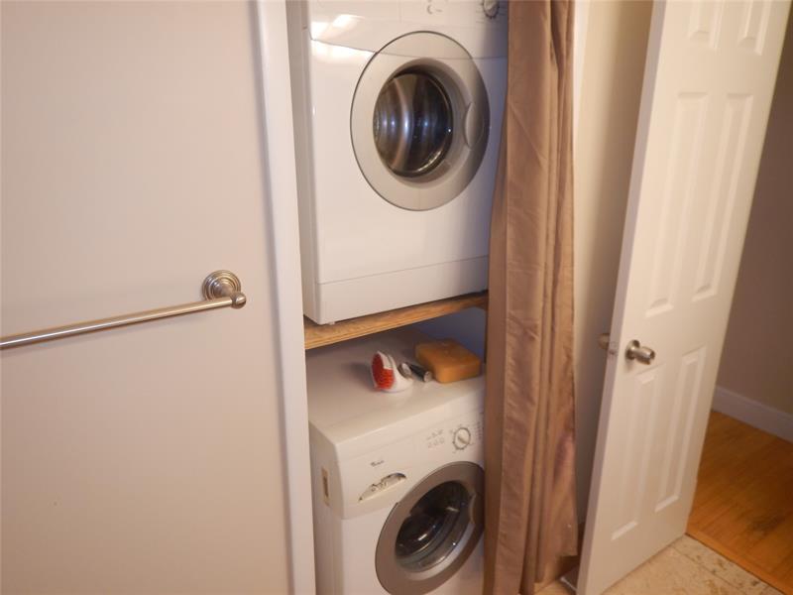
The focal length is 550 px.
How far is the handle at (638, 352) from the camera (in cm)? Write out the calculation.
Edges: (626, 346), (652, 362)
Physical size: about 9.0 cm
Size in pixels = sqrt((652 - 626)^2 + (362 - 346)^2) = 31 px
Depth = focal length * physical size / size in pixels = 550 * 9.0 / 31 = 159.7 cm
